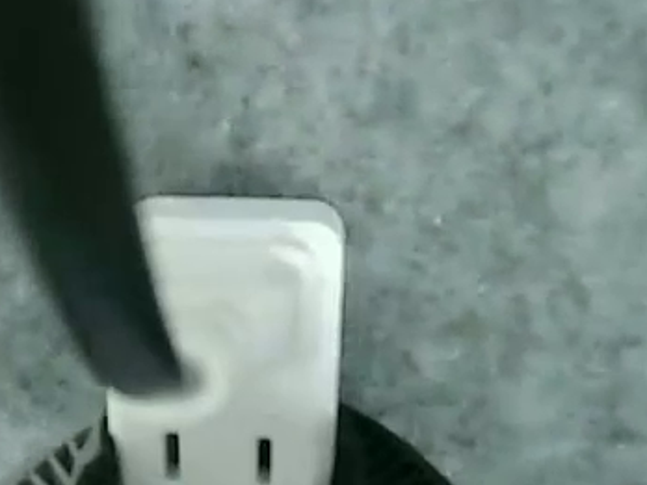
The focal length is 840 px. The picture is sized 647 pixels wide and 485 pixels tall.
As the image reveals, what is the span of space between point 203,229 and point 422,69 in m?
0.033

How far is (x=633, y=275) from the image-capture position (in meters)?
0.119

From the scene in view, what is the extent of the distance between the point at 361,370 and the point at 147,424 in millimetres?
31

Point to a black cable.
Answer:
[19, 75]

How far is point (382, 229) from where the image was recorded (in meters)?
0.115

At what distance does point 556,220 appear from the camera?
0.116 m

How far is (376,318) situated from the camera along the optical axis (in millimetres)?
119

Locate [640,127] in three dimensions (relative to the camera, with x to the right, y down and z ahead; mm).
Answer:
(39, -14, 112)

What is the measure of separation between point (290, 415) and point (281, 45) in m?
0.047

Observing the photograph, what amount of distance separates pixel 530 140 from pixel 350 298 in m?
0.031

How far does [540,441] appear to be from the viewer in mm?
128

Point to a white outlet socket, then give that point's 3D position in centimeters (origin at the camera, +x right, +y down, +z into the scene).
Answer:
[225, 335], at (-1.2, 1.2, 10.5)

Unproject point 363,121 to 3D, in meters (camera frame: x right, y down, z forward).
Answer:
(0.005, -0.015, 0.110)

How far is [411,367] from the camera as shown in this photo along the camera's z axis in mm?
122

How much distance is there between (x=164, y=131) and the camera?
10.9 cm

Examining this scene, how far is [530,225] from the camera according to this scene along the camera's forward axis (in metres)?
0.116
